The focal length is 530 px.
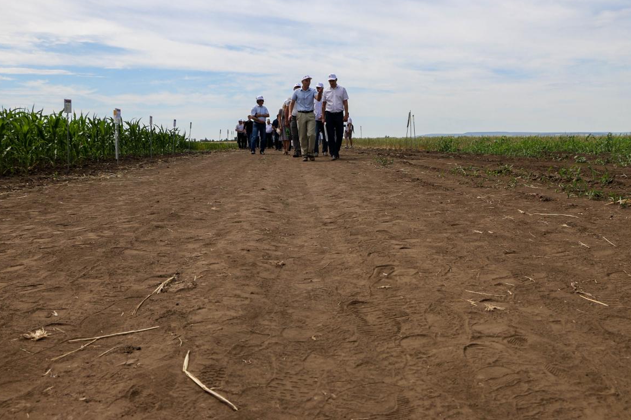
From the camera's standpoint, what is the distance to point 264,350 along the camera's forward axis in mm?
2406

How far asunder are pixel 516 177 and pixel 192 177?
5.94 metres

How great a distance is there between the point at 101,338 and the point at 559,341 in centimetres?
216

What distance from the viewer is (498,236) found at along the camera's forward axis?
4413 mm

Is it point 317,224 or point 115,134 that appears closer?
point 317,224

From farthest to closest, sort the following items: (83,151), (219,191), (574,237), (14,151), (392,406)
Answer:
(83,151)
(14,151)
(219,191)
(574,237)
(392,406)

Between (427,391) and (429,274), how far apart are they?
1.43 metres

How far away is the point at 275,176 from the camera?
999 centimetres

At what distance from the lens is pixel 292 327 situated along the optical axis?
266 cm

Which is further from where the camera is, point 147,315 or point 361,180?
point 361,180

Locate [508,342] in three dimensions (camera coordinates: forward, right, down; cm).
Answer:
(247, 90, 62)

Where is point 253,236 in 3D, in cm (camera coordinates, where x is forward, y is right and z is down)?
(454, -53, 23)

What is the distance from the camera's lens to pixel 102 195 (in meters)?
7.39

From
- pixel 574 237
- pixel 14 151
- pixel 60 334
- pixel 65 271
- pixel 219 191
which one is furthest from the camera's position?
pixel 14 151

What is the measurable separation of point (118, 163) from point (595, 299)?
1387 cm

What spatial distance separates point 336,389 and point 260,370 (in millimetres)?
344

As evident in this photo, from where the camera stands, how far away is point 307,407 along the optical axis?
1972 millimetres

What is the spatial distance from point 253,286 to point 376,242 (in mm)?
1348

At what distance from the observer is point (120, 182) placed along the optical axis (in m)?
9.51

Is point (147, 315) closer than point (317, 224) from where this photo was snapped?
Yes

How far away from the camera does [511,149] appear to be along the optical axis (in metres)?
20.0

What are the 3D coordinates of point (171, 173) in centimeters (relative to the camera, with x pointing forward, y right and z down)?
(1143, -309, -78)

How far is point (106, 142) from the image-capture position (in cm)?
1609
